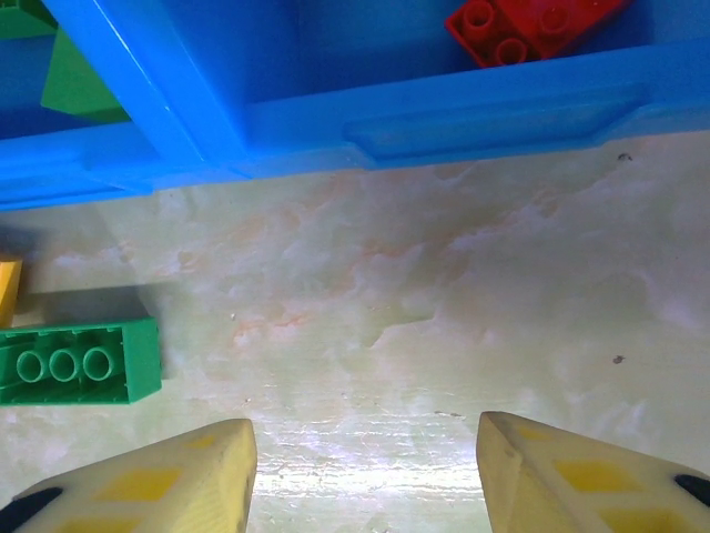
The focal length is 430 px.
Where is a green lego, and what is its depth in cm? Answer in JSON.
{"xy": [102, 363], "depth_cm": 17.5}
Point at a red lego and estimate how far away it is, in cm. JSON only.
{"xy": [501, 32], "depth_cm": 13.9}
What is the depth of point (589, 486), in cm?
6.8
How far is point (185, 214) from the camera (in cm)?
18.5
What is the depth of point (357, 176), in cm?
17.0
